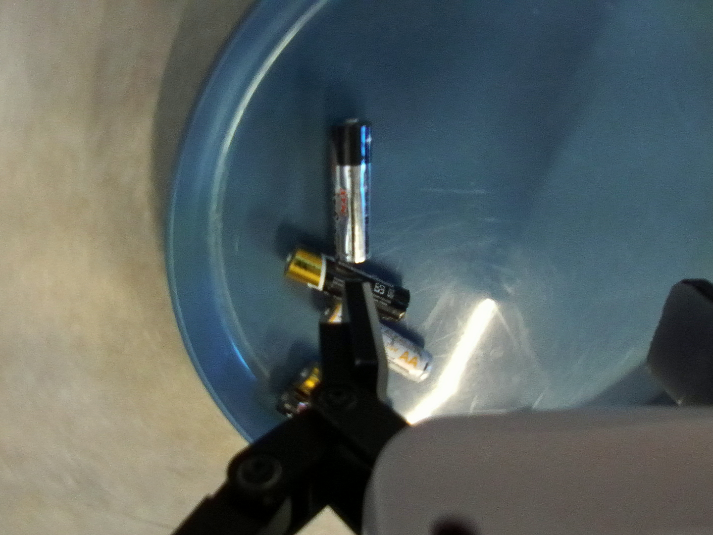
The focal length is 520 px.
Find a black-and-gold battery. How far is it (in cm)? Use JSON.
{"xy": [310, 269], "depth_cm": 19.2}
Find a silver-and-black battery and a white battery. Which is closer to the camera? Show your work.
Silver-and-black battery: pixel (353, 193), depth: about 18.7 cm
White battery: pixel (409, 355), depth: about 21.2 cm
Depths: 18.7 < 21.2
Closer to the camera: silver-and-black battery
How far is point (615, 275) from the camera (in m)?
0.209
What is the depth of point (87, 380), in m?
0.227
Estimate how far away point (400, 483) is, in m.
0.072
